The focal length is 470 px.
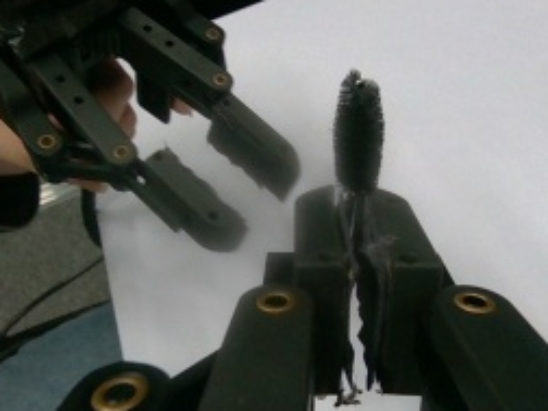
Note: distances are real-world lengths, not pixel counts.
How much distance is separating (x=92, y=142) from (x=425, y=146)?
237 mm

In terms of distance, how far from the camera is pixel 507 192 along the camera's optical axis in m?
0.289

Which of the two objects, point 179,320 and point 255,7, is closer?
point 179,320

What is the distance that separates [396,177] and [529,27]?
196 mm

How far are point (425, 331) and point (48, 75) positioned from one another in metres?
0.153

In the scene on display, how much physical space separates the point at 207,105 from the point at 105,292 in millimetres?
1063

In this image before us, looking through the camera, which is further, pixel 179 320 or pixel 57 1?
pixel 179 320

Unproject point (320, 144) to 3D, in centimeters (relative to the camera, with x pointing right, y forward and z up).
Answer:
(3.6, 35.5, 4.6)

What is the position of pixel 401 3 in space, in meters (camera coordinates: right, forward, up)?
(0.123, 0.449, 0.195)

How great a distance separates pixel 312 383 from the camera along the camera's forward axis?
0.207 feet

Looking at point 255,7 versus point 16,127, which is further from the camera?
point 255,7

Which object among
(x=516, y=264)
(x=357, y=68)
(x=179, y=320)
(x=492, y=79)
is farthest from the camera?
(x=357, y=68)

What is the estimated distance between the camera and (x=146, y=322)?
29.5cm

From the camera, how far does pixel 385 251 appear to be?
0.262 feet

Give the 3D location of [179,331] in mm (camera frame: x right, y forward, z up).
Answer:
(-56, 285, -75)

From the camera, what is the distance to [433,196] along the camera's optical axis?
11.83 inches

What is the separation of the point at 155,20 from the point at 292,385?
0.178 m

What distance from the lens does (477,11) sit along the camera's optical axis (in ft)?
1.355

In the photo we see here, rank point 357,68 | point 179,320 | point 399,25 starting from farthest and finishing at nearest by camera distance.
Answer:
1. point 399,25
2. point 357,68
3. point 179,320

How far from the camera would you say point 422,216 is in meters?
0.293

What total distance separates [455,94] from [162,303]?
26.1 cm

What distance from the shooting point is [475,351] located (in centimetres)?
6.0

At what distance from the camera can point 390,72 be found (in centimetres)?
38.8
